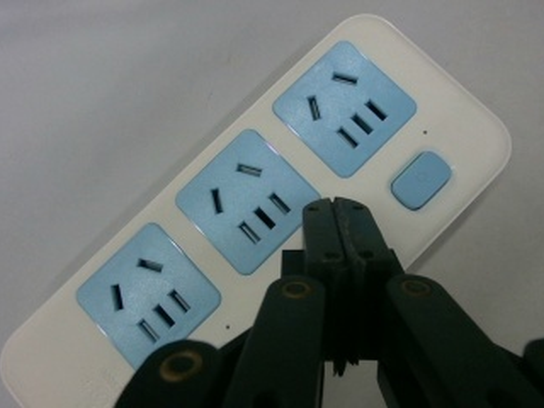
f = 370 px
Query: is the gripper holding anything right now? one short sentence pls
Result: No, the gripper's jaws are closed with nothing visible between them.
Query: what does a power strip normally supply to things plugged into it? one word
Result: Electricity
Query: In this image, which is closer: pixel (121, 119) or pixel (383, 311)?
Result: pixel (383, 311)
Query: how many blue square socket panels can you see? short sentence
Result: There are three blue square socket panels.
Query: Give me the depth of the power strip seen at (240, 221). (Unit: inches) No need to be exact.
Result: 5
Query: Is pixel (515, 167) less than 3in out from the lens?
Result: no
